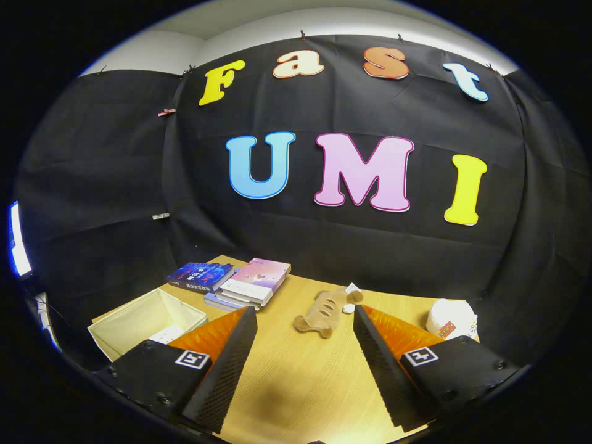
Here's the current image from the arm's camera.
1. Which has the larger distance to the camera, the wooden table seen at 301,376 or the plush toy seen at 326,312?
the plush toy
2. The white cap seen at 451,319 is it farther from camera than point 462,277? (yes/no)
no
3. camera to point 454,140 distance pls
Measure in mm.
499 millimeters
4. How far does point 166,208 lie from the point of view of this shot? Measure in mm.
1035 millimeters
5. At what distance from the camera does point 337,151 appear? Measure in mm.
678 millimeters
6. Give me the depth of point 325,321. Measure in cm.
46.9 centimeters
